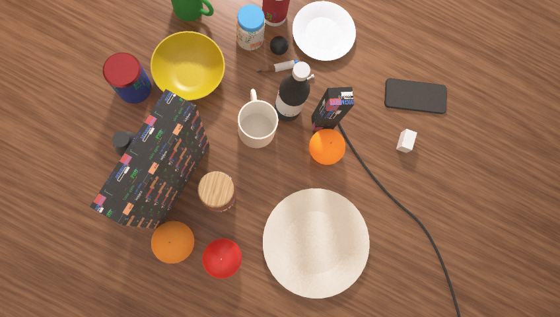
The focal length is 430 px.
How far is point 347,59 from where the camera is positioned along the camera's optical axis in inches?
39.60

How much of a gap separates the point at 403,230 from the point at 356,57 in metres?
0.416

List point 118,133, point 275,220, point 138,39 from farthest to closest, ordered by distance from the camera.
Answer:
point 138,39
point 275,220
point 118,133

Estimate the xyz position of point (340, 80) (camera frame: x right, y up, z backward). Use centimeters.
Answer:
(14.1, 18.3, -99.5)

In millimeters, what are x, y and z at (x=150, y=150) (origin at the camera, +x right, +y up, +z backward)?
(-193, 12, -634)

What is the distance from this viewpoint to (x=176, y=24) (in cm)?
98.3

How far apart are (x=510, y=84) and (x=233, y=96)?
66.8 cm

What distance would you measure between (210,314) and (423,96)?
678mm

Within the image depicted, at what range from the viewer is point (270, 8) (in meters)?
0.934

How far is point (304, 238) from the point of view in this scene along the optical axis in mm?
917

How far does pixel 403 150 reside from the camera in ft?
3.176

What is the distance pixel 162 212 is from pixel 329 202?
35.1 cm

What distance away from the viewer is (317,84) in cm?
98.8

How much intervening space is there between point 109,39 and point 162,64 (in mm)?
140

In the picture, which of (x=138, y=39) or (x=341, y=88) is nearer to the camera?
(x=341, y=88)

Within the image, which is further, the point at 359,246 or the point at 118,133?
the point at 359,246

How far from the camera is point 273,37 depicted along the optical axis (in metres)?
0.964

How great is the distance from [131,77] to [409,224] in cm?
66.6

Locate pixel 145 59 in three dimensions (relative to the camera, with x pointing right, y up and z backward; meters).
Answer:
(-0.303, 0.224, -0.961)

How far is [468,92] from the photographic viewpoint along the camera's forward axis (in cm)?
101.9

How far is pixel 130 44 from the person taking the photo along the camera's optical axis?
964 millimetres

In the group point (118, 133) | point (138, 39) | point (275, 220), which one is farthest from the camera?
point (138, 39)

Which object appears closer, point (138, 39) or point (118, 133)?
point (118, 133)
